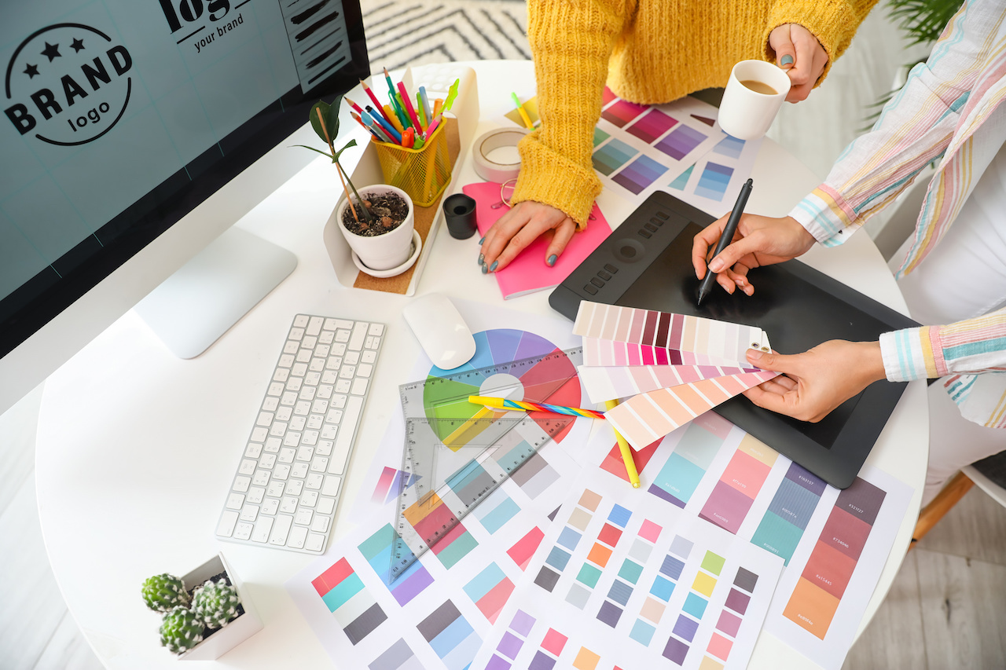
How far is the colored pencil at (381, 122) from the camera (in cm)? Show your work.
Edge pixels: (367, 105), (400, 143)
Real size across the line of sight ≈ 7.7 cm
Size in pixels = √((400 - 367)² + (143 - 105)²) = 50 px
Focal length ≈ 560 px
Depth = focal length × real size / size in pixels = 560 × 7.7 / 50 = 86.2 cm
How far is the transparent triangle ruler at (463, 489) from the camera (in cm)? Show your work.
Edge pixels: (389, 577), (555, 431)
Real size across the line of sight ≈ 27.8 cm
Size in pixels = √((555 - 389)² + (577 - 431)²) = 221 px
Depth = focal length × real size / size in pixels = 560 × 27.8 / 221 = 70.4 cm
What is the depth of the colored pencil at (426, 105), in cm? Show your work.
Edge pixels: (421, 86), (429, 123)
Real size across the line of sight ≈ 6.2 cm
Size in pixels = √((429 - 421)² + (123 - 86)²) = 38 px
Depth = focal length × real size / size in pixels = 560 × 6.2 / 38 = 91.4 cm
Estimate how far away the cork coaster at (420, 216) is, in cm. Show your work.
Edge pixels: (456, 119), (362, 288)
Real size across the line of sight ≈ 32.7 cm
Size in pixels = √((456 - 362)² + (288 - 119)²) = 193 px
Depth = focal length × real size / size in pixels = 560 × 32.7 / 193 = 94.9 cm
